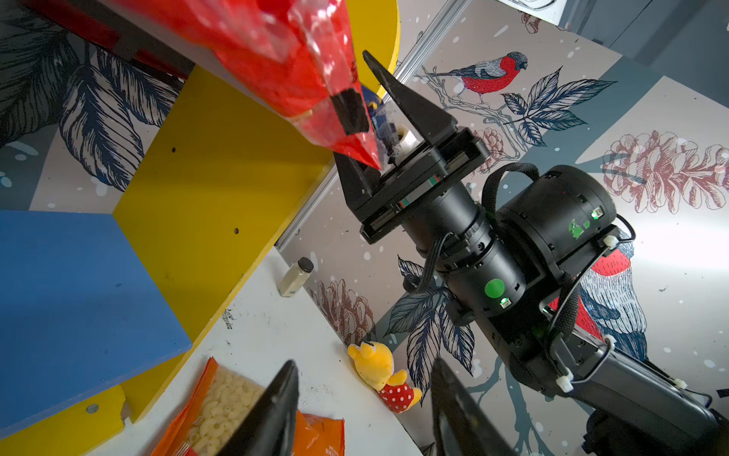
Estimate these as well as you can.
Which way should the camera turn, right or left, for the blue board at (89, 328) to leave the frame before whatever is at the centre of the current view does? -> Right
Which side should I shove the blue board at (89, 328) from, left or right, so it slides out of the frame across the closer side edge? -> Right
